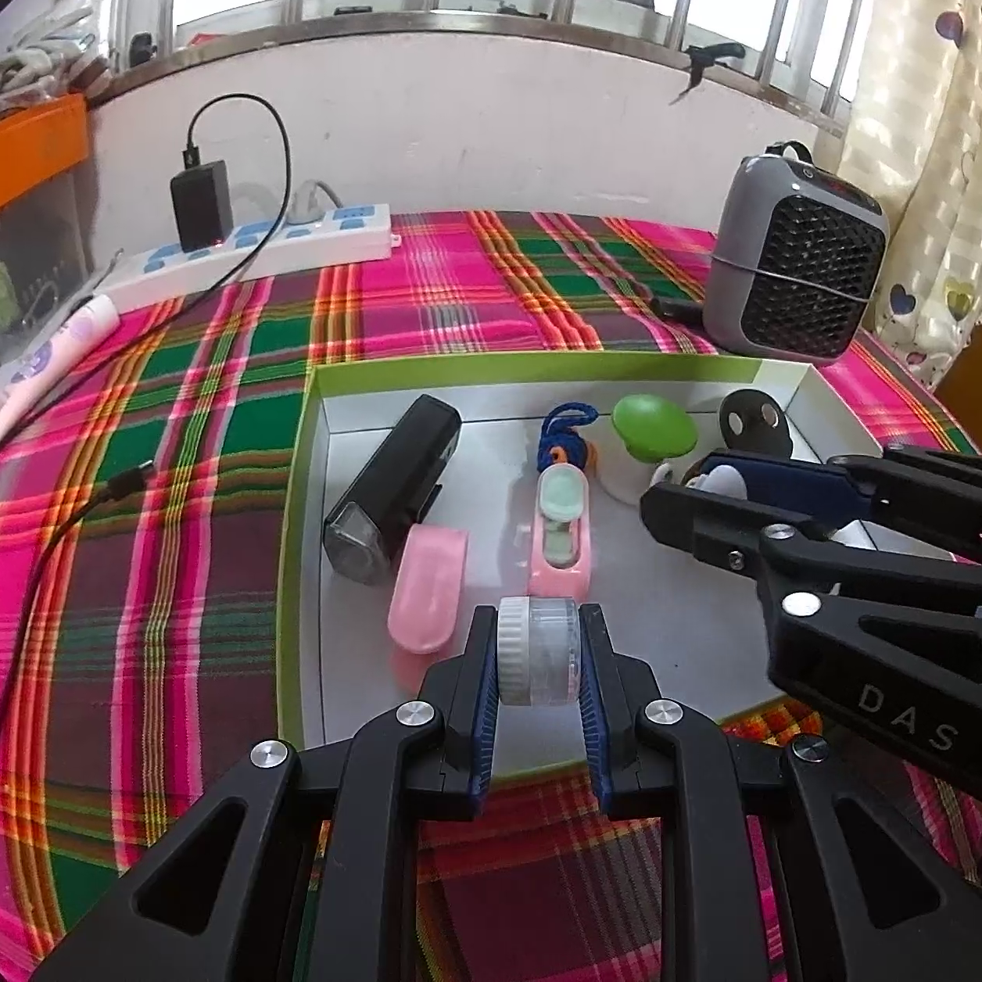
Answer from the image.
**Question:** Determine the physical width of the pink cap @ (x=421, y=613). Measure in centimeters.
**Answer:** Approximately 1.7 centimeters.

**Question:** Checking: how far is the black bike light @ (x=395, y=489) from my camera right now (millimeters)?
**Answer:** Approximately 140 millimeters.

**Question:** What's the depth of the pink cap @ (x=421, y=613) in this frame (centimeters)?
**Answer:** Approximately 11.7 centimeters.

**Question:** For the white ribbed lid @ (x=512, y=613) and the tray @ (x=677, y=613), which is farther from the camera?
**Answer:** The tray.

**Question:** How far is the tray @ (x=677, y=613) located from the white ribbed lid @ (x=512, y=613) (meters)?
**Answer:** Approximately 0.073 meters.

